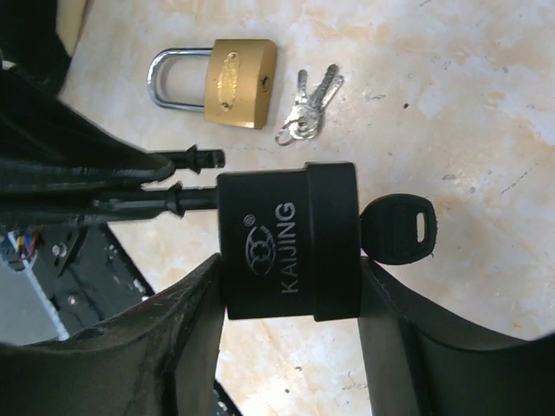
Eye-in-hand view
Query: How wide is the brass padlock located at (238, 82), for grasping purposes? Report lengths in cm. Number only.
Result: 5.1
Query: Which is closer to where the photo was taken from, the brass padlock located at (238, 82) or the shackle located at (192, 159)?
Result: shackle
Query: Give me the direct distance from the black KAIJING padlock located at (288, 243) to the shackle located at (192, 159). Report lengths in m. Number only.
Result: 0.061
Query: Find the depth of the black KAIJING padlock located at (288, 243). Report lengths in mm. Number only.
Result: 123
